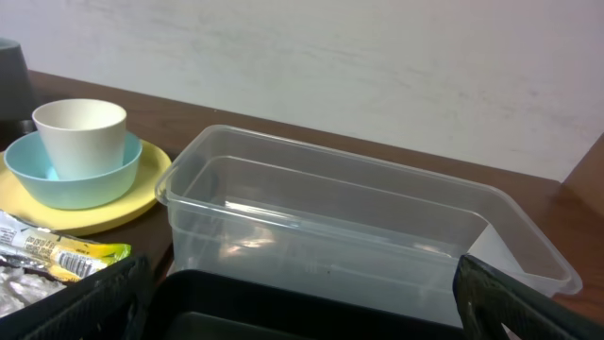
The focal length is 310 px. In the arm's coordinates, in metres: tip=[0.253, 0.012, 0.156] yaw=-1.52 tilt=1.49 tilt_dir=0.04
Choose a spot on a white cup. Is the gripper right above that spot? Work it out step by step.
White cup: at (80, 132)
Spot straight below the gripper: below the image
Gap right in the image ≈ -0.195 m
Gap up in the image ≈ 0.192 m
Image right, in the arm's axes = (cos(yaw), sin(yaw)) = (cos(-1.52), sin(-1.52)) = (0.051, -0.999)
Image up, in the arm's axes = (-sin(yaw), cos(yaw)) = (0.999, 0.051)
Move = gap right × image right + gap up × image up = -0.195 × (0.051, -0.999) + 0.192 × (0.999, 0.051) = (0.182, 0.205) m
Target = tip + move = (0.253, 0.012) + (0.182, 0.205) = (0.435, 0.217) m
Length of the move = √(0.182² + 0.205²) = 0.274 m
Lined up (within 0.02 m)? 0.274 ≥ 0.02, so no
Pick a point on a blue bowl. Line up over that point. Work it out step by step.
Blue bowl: at (75, 184)
Spot straight below the gripper: below the image
Gap right in the image ≈ -0.196 m
Gap up in the image ≈ 0.173 m
Image right, in the arm's axes = (cos(yaw), sin(yaw)) = (cos(-1.52), sin(-1.52)) = (0.051, -0.999)
Image up, in the arm's axes = (-sin(yaw), cos(yaw)) = (0.999, 0.051)
Move = gap right × image right + gap up × image up = -0.196 × (0.051, -0.999) + 0.173 × (0.999, 0.051) = (0.163, 0.205) m
Target = tip + move = (0.253, 0.012) + (0.163, 0.205) = (0.416, 0.217) m
Length of the move = √(0.163² + 0.205²) = 0.262 m
Already lined up (within 0.02 m)? 0.262 ≥ 0.02, so no
